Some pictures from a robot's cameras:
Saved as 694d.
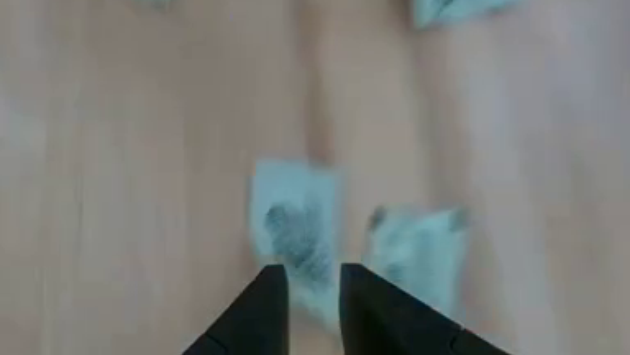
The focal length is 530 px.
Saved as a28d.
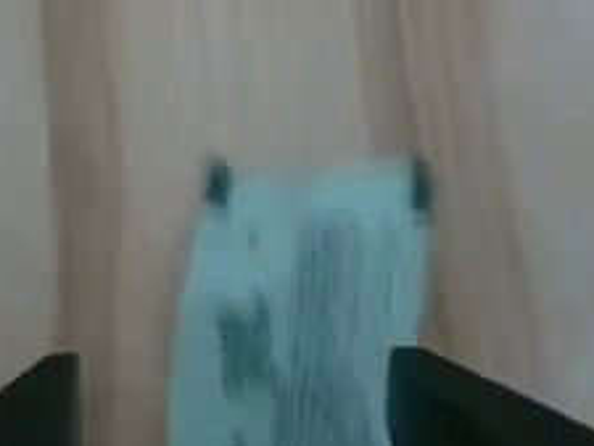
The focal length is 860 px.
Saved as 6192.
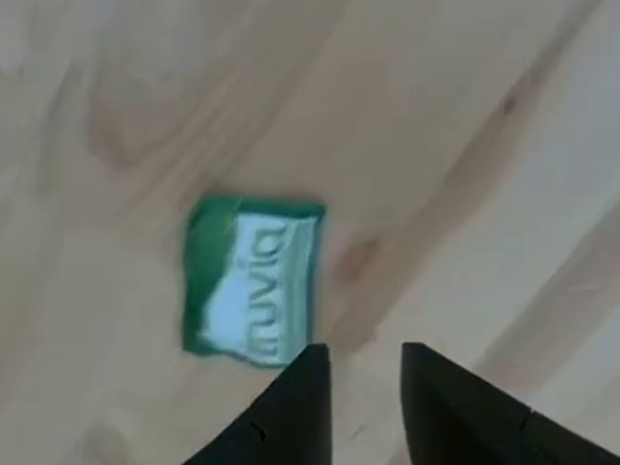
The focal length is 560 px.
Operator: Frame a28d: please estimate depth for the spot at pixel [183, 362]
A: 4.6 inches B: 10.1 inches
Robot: A
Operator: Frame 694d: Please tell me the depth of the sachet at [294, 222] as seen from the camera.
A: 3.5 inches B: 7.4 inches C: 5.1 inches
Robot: B
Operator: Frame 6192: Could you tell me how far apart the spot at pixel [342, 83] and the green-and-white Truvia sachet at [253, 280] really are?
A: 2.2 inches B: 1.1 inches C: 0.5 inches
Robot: A
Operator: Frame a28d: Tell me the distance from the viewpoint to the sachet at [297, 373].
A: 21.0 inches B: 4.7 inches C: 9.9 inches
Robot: B
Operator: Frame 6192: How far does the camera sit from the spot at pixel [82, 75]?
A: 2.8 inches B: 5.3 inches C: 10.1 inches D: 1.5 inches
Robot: B
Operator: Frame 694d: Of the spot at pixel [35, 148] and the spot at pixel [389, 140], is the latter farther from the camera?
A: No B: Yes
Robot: B
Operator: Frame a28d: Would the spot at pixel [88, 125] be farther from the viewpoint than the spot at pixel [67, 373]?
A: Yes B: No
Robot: A
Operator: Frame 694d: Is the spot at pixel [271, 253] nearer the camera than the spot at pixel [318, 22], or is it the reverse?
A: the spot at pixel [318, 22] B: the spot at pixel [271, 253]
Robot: B
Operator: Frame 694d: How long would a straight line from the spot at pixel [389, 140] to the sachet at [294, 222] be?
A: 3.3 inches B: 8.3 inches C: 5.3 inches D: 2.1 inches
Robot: D
